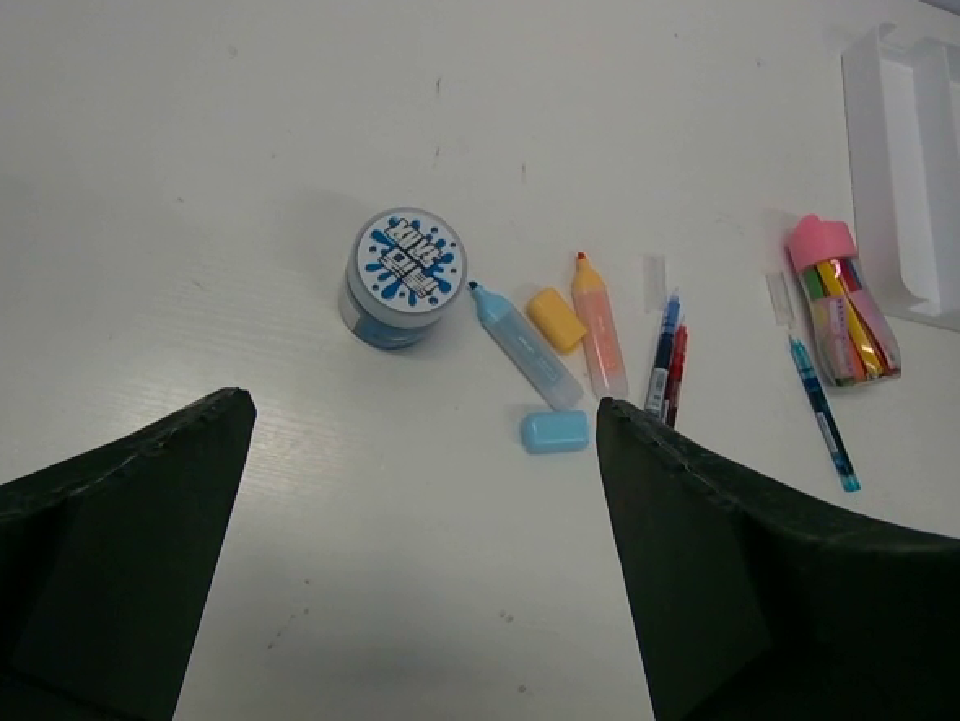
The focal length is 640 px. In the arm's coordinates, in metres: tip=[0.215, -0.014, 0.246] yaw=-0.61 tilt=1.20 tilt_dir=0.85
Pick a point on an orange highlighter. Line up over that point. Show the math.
Orange highlighter: at (593, 305)
Where the gripper would land: (327, 484)
Offset right in the image ≈ 0.168 m
Offset up in the image ≈ 0.121 m
Image right, in the arm's axes = (cos(yaw), sin(yaw)) = (cos(-0.61), sin(-0.61)) = (0.820, -0.573)
Image up, in the arm's axes = (-sin(yaw), cos(yaw)) = (0.573, 0.820)
Move = offset right × image right + offset up × image up = 0.168 × (0.820, -0.573) + 0.121 × (0.573, 0.820) = (0.207, 0.003) m
Goal = tip + move = (0.215, -0.014) + (0.207, 0.003) = (0.422, -0.011) m
Length of the move = √(0.207² + 0.003²) = 0.207 m
Lined up to begin with (within 0.02 m)? 0.207 ≥ 0.02, so no
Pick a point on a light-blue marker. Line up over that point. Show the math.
Light-blue marker: at (501, 321)
Where the gripper would land: (327, 484)
Offset right in the image ≈ 0.103 m
Offset up in the image ≈ 0.104 m
Image right, in the arm's axes = (cos(yaw), sin(yaw)) = (cos(-0.61), sin(-0.61)) = (0.820, -0.573)
Image up, in the arm's axes = (-sin(yaw), cos(yaw)) = (0.573, 0.820)
Move = offset right × image right + offset up × image up = 0.103 × (0.820, -0.573) + 0.104 × (0.573, 0.820) = (0.144, 0.026) m
Goal = tip + move = (0.215, -0.014) + (0.144, 0.026) = (0.359, 0.012) m
Length of the move = √(0.144² + 0.026²) = 0.146 m
Lined up to begin with (within 0.02 m)? 0.146 ≥ 0.02, so no
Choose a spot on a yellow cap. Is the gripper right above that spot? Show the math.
Yellow cap: at (549, 310)
Where the gripper would land: (327, 484)
Offset right in the image ≈ 0.135 m
Offset up in the image ≈ 0.113 m
Image right, in the arm's axes = (cos(yaw), sin(yaw)) = (cos(-0.61), sin(-0.61)) = (0.820, -0.573)
Image up, in the arm's axes = (-sin(yaw), cos(yaw)) = (0.573, 0.820)
Move = offset right × image right + offset up × image up = 0.135 × (0.820, -0.573) + 0.113 × (0.573, 0.820) = (0.175, 0.015) m
Goal = tip + move = (0.215, -0.014) + (0.175, 0.015) = (0.390, 0.001) m
Length of the move = √(0.175² + 0.015²) = 0.176 m
Lined up (within 0.02 m)? 0.176 ≥ 0.02, so no
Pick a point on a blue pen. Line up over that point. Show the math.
Blue pen: at (798, 350)
Where the gripper would land: (327, 484)
Offset right in the image ≈ 0.342 m
Offset up in the image ≈ 0.105 m
Image right, in the arm's axes = (cos(yaw), sin(yaw)) = (cos(-0.61), sin(-0.61)) = (0.820, -0.573)
Image up, in the arm's axes = (-sin(yaw), cos(yaw)) = (0.573, 0.820)
Move = offset right × image right + offset up × image up = 0.342 × (0.820, -0.573) + 0.105 × (0.573, 0.820) = (0.341, -0.110) m
Goal = tip + move = (0.215, -0.014) + (0.341, -0.110) = (0.556, -0.124) m
Length of the move = √(0.341² + (-0.110)²) = 0.358 m
Lined up to begin with (within 0.02 m)? 0.358 ≥ 0.02, so no
